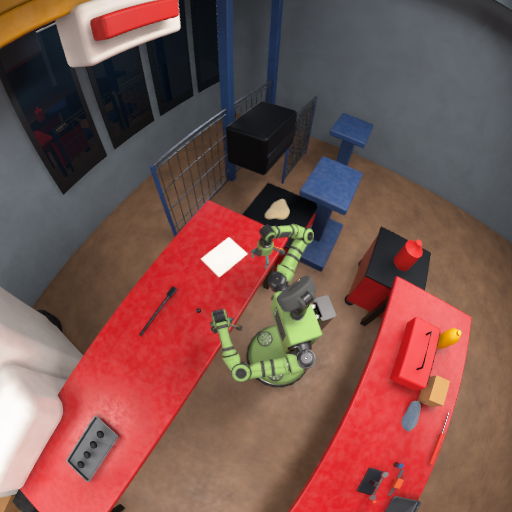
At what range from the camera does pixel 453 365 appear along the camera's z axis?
4.914ft

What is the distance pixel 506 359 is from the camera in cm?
222.5

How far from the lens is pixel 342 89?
3.282m

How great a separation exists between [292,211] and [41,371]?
101.83 inches

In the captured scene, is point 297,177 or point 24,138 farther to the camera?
point 297,177

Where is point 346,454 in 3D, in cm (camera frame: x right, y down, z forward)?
(55.3, 121.2, 123.5)

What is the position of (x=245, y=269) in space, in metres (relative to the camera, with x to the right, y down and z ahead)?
(-0.075, 0.097, 1.892)

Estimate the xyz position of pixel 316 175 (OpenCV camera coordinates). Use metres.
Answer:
(0.545, -0.725, 2.271)

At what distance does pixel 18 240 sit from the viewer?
203.3 centimetres

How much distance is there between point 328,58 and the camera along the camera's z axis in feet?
9.789

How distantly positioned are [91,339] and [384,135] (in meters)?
4.811

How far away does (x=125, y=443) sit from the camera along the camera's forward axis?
121.8 cm

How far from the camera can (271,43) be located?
2.650 metres

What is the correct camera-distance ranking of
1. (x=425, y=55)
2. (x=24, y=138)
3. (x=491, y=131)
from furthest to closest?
(x=491, y=131), (x=425, y=55), (x=24, y=138)

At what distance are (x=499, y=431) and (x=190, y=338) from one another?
12.496 ft

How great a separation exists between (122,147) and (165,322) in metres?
2.463

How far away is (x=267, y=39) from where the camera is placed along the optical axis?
123.29 inches

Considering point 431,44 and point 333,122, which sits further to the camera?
point 333,122

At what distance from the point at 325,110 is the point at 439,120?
71.14 inches

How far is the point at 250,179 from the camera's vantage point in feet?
11.838

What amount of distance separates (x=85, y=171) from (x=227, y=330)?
2.627m

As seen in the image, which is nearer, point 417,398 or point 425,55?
point 417,398

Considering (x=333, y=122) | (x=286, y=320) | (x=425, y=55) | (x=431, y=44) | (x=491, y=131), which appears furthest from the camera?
(x=333, y=122)
